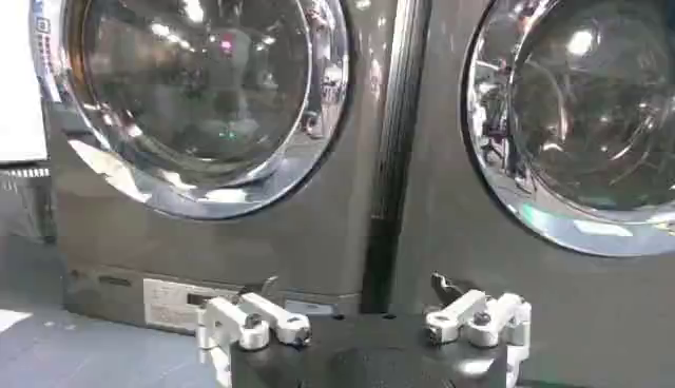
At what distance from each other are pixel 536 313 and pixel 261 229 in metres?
0.594

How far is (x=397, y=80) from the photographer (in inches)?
25.34

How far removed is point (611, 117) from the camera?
62.5 cm

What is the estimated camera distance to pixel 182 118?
66.1 cm

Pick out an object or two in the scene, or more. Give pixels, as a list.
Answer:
- door (200,96)

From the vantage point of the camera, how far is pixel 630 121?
62.4 centimetres

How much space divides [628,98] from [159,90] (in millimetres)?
870

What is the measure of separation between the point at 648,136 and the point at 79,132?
3.383 feet

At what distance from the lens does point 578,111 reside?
629 millimetres

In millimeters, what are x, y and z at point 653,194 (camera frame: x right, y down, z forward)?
(569, -8, 617)

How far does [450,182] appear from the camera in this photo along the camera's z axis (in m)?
0.655

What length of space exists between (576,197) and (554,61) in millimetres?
257

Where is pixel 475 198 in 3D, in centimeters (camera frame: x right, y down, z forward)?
(26.0, 0.0, 66.1)

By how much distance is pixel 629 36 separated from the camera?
592 mm

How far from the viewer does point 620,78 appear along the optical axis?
60.8 centimetres
